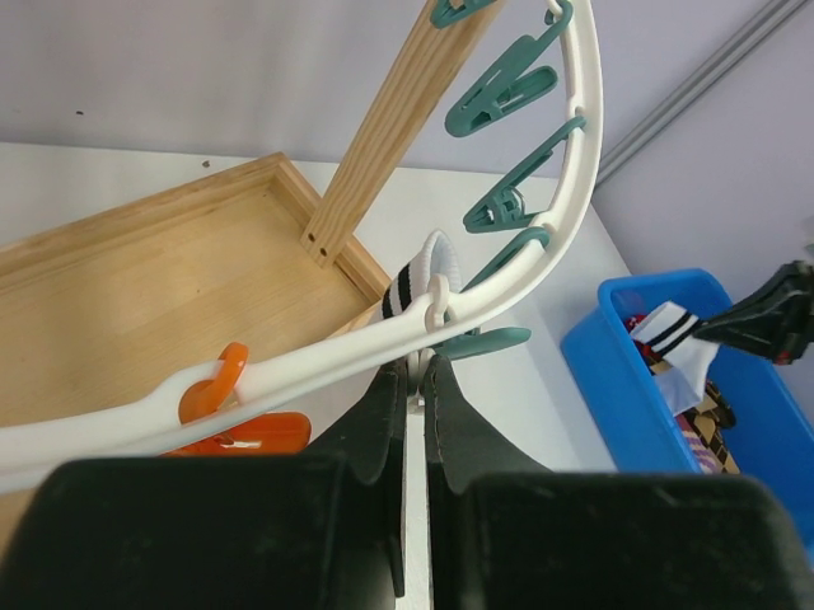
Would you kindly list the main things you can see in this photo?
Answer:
Clothes pegs, white plastic rail, wooden frame, striped fabric, blue bin, black grippers
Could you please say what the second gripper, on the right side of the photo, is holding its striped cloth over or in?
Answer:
The blue bin
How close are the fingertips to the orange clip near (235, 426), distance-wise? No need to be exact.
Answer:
6 centimeters.
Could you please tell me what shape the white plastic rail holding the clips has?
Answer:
It is a long, curved arc.
